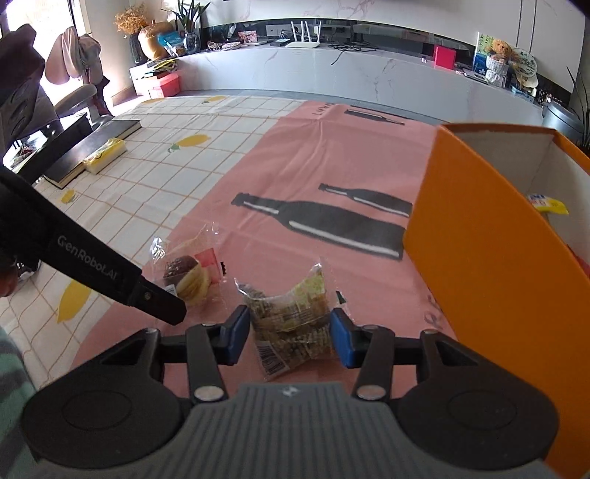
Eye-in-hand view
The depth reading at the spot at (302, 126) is 365 millimetres.
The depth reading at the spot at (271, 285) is 207 millimetres.
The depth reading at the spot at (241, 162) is 317 millimetres.
